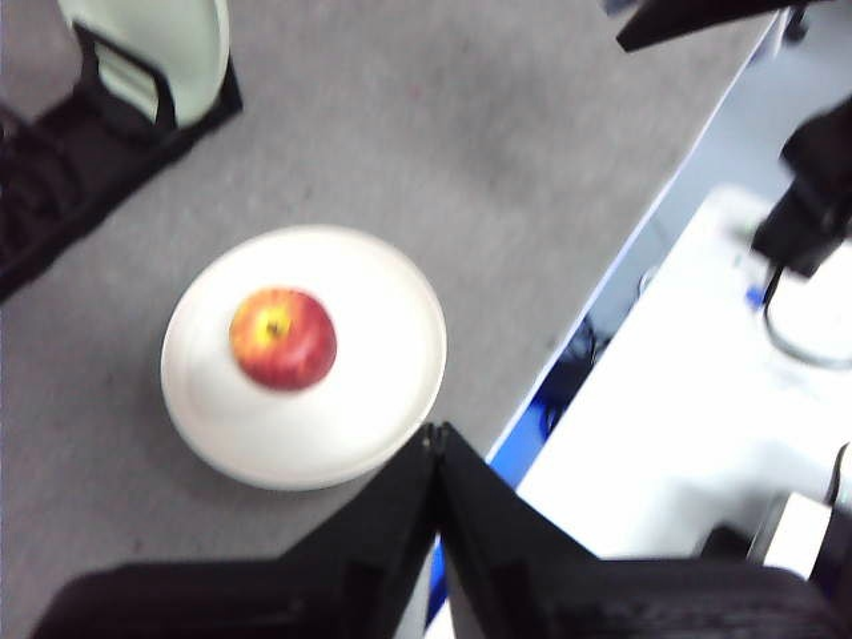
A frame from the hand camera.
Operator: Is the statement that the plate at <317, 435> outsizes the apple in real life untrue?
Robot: no
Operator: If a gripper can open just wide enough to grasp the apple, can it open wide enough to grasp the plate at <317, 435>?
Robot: no
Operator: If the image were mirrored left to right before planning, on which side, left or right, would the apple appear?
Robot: right
